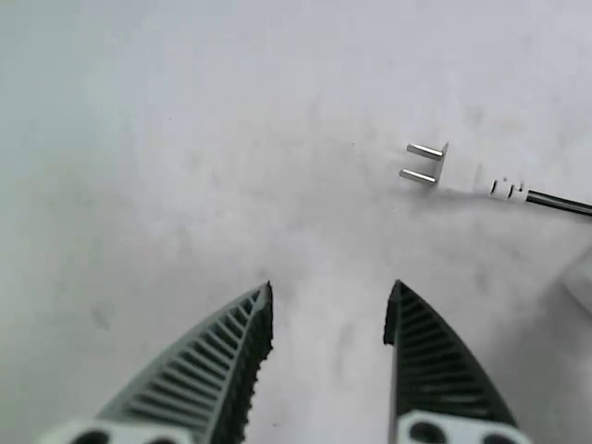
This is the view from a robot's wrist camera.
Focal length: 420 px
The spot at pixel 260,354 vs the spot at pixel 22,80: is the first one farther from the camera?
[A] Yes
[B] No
B
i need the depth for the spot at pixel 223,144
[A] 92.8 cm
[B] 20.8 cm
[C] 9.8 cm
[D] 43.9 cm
B
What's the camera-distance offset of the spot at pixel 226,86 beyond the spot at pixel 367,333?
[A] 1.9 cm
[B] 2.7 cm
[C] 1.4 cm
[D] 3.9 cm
D
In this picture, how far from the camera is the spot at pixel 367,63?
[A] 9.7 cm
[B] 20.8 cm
B
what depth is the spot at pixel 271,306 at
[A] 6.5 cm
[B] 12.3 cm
B
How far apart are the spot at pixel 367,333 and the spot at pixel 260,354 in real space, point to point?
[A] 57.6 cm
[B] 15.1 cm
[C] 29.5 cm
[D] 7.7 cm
D
